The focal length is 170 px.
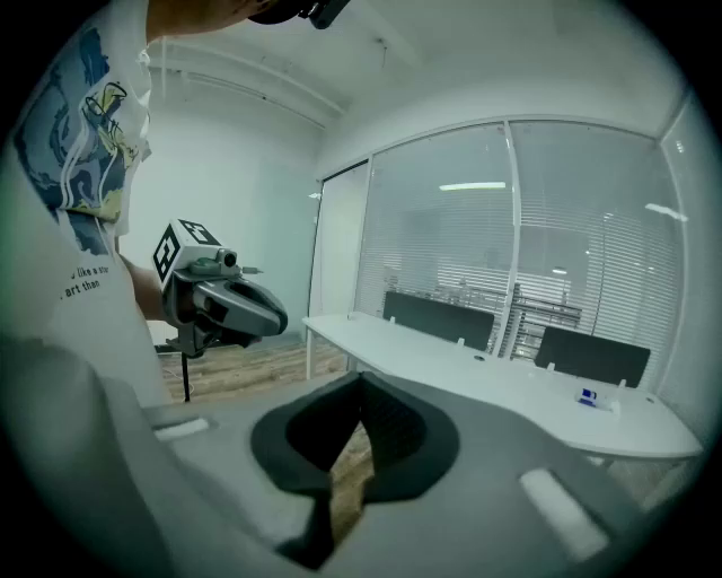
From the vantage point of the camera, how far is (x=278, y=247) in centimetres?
195.1

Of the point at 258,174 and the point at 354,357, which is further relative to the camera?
the point at 258,174

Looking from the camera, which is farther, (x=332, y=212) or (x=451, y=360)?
(x=332, y=212)

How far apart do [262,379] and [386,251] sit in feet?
5.489

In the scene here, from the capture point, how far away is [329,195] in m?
2.057

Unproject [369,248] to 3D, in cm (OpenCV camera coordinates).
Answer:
(6.5, -35.0, 151.7)

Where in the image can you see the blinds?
[588,250]

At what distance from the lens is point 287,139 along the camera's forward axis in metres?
1.767

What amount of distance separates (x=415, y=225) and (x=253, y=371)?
2041mm

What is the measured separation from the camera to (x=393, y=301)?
1298mm

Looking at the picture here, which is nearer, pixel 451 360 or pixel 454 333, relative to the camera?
pixel 451 360

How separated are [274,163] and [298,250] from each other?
1188 millimetres

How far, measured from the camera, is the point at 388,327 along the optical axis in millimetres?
1178

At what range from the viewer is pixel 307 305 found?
2299mm

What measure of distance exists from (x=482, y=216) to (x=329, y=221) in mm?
1664

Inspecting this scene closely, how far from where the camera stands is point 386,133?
1.395m

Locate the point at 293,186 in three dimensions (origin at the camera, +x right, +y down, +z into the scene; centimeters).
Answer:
(-89.6, -132.2, 195.8)

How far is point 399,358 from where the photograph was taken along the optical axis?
771mm
